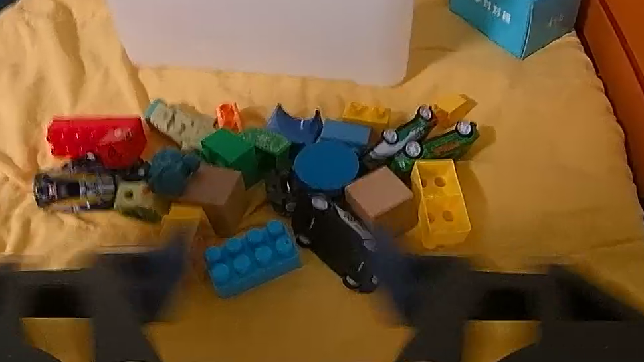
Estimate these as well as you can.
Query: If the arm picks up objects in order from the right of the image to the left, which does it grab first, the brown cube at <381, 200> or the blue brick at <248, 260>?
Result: the brown cube
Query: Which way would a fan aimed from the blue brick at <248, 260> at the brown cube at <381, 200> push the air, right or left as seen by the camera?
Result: right
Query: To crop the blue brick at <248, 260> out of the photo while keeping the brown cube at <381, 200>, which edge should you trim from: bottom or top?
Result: bottom
